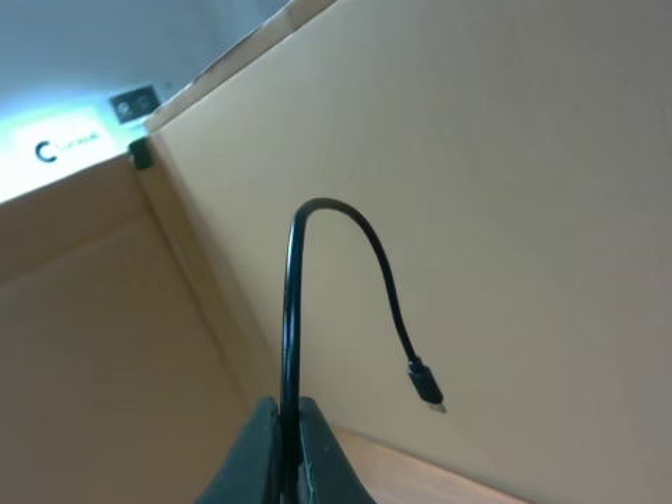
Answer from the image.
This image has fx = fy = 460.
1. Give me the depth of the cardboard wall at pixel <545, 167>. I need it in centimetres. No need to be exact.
48
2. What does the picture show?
A dark gripper holds a black cable that arches over and hangs down, in front of plain tan cardboard-like panels.
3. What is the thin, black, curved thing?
A cable with a plug
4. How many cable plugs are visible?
One
